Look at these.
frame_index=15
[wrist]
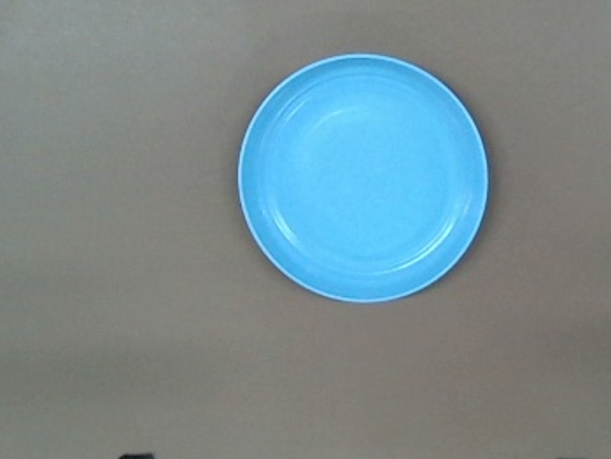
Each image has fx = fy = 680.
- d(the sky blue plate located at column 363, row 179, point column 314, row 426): 0.231 m
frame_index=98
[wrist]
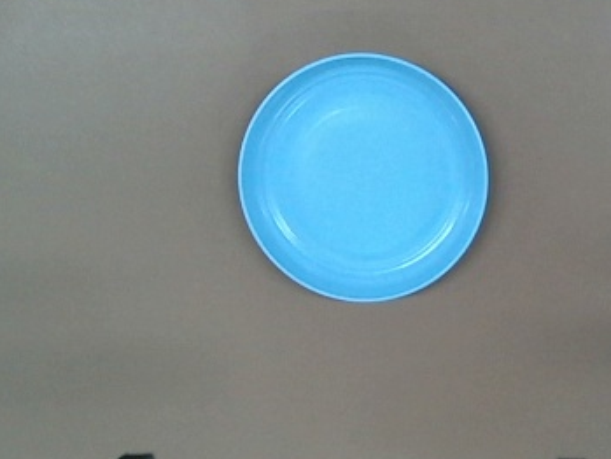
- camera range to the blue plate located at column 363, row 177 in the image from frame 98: 0.558 m
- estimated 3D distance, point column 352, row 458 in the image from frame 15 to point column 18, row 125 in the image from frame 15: 0.409 m
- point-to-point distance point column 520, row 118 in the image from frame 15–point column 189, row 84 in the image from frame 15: 0.273 m
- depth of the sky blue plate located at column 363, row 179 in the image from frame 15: 0.559 m
